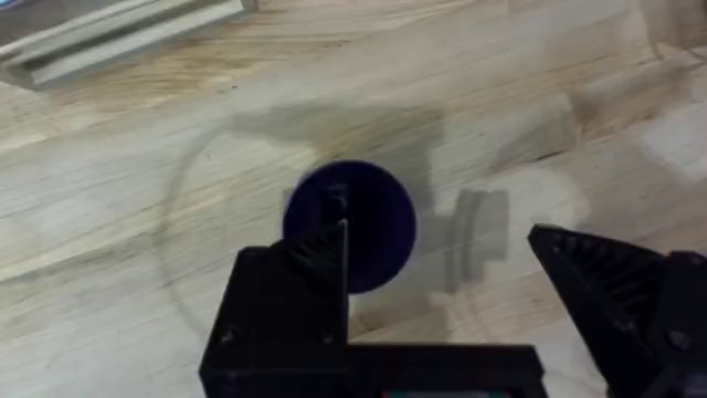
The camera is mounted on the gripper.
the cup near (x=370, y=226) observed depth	241 millimetres
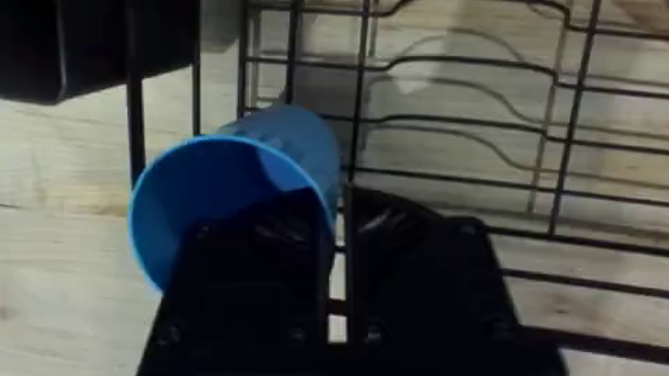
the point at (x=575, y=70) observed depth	264 millimetres
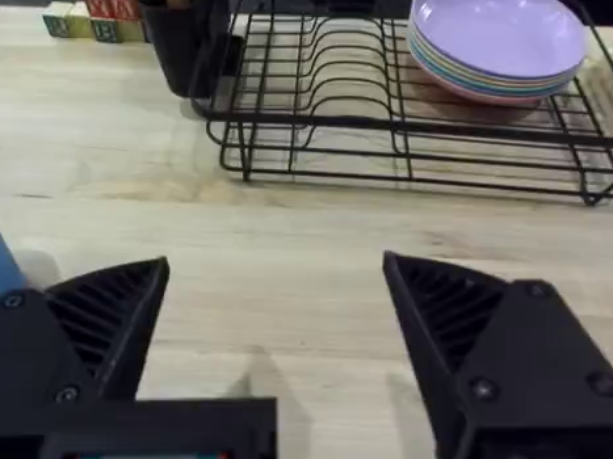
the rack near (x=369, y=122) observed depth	365 millimetres
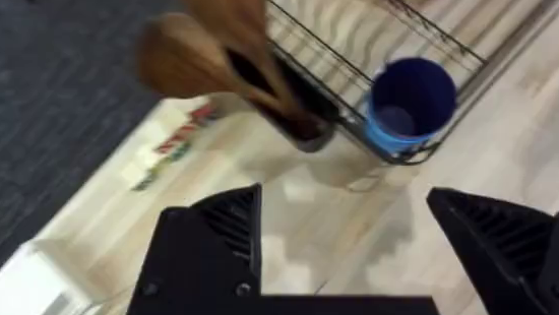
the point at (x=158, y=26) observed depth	282 millimetres
